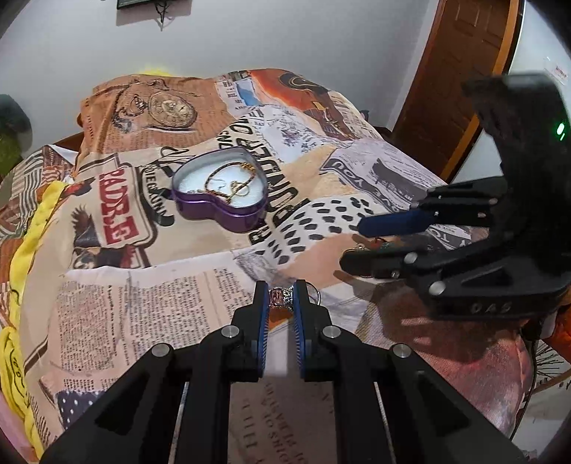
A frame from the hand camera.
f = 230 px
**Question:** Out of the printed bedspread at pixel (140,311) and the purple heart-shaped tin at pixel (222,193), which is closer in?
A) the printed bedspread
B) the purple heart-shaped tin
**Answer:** A) the printed bedspread

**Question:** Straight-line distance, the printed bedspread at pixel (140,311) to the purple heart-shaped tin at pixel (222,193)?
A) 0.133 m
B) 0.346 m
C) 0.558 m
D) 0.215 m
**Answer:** A) 0.133 m

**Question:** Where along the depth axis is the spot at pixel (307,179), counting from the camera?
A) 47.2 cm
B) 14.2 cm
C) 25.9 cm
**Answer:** C) 25.9 cm

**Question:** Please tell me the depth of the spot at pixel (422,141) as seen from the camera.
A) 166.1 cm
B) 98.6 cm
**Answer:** A) 166.1 cm

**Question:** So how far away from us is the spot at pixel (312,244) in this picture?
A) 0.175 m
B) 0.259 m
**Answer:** A) 0.175 m

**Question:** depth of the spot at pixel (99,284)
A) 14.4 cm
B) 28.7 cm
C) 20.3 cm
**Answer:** A) 14.4 cm

